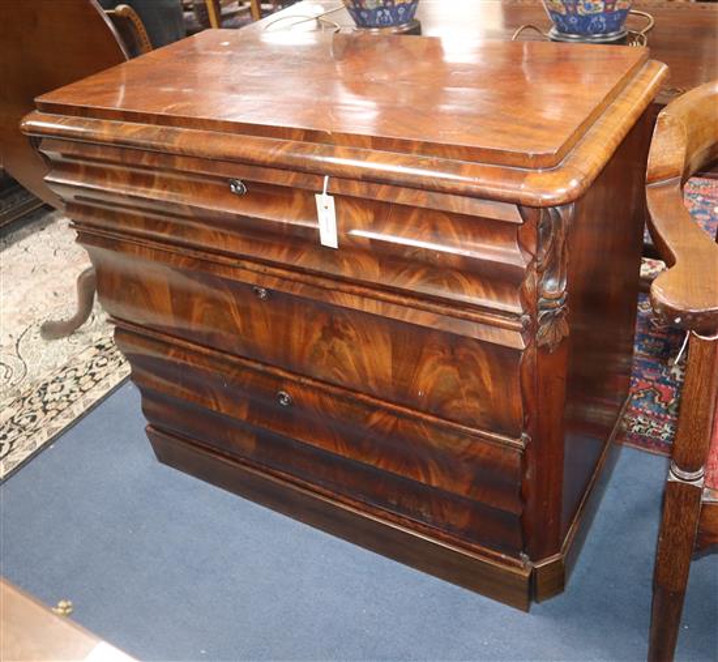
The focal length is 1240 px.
What's the camera depth reading for the bottom drawer @ <336, 439> in m?
Answer:
2.28
Camera distance of the white paper tag @ <327, 218> in m?
Answer:
1.97
What is the distance between the camera and the middle drawer @ <315, 337> in m?
Answer:
2.15
What distance separates the top drawer @ <290, 223> from the camera in m?
Answer:
2.02
Depth ordering question: the spot at pixel <323, 98> in front of the spot at pixel <76, 62> relative to the camera?
Answer:
Yes.
